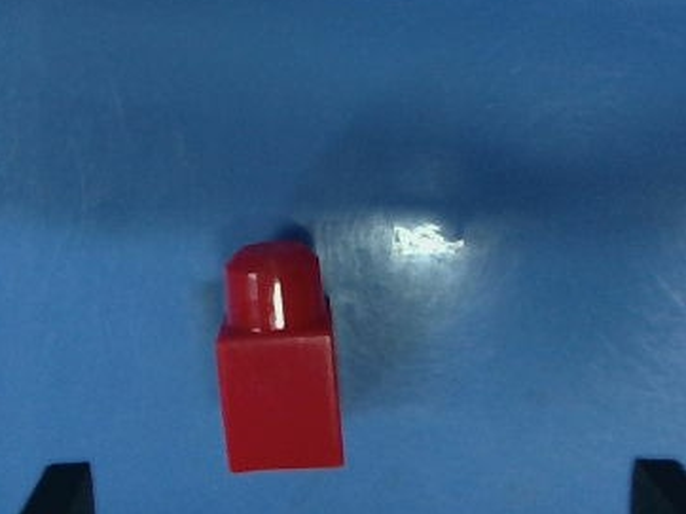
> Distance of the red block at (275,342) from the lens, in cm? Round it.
It's roughly 22 cm from the lens.
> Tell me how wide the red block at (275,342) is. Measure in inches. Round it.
Around 1 in across.
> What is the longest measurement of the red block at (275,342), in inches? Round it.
It comes to about 2 in.
